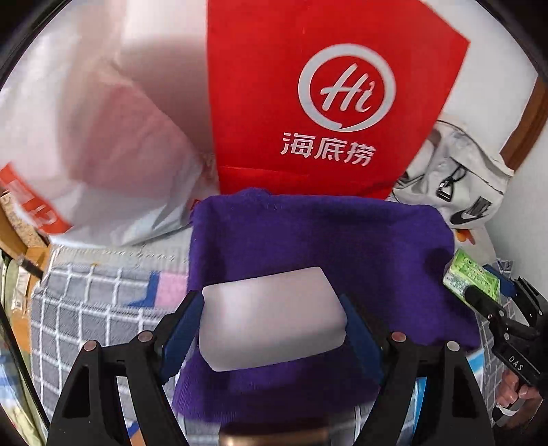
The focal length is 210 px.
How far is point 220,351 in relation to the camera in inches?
3.82

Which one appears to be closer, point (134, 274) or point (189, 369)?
point (189, 369)

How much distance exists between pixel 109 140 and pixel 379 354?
0.186m

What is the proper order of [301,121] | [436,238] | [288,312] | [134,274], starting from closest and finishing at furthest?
[288,312] → [301,121] → [134,274] → [436,238]

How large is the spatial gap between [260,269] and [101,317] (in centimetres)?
18.5

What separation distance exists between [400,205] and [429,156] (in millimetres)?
89

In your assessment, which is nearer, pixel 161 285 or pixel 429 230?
pixel 161 285

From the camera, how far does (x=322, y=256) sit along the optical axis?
224 millimetres

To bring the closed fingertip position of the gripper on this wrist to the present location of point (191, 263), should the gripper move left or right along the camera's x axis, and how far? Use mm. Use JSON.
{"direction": "left", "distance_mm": 68}

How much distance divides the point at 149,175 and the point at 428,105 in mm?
264

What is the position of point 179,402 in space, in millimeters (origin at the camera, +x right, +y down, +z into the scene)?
(-69, 124, 112)

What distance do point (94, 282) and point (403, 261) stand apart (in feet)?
1.234

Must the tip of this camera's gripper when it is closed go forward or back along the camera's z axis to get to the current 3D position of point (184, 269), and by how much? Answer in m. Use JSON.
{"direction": "forward", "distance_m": 0.072}

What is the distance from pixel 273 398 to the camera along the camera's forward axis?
142 mm

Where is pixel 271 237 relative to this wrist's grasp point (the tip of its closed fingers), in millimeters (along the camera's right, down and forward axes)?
(1, -36, 93)

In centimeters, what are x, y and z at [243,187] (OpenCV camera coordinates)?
(-3.1, -5.7, 23.4)

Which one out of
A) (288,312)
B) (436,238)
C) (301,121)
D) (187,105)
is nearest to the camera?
(288,312)

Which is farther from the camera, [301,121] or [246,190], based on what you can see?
[246,190]

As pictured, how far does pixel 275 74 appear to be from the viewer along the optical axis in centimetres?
12.3

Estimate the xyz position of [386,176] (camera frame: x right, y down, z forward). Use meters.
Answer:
(0.137, -0.074, 0.215)

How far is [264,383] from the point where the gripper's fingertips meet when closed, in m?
0.093

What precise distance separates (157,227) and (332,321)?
0.583 ft

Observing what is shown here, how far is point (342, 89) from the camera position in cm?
12.9

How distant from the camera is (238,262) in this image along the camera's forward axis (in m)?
0.208

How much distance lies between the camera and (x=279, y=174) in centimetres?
21.7

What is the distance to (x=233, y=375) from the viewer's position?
0.152 meters

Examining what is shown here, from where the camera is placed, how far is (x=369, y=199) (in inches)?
9.16
